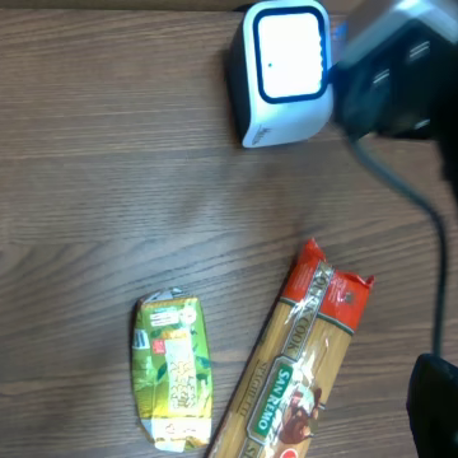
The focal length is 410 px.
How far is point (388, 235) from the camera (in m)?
0.47
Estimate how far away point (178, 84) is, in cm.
45.0
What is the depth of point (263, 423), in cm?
37.4
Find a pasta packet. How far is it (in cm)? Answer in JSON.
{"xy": [173, 386], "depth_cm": 36.9}
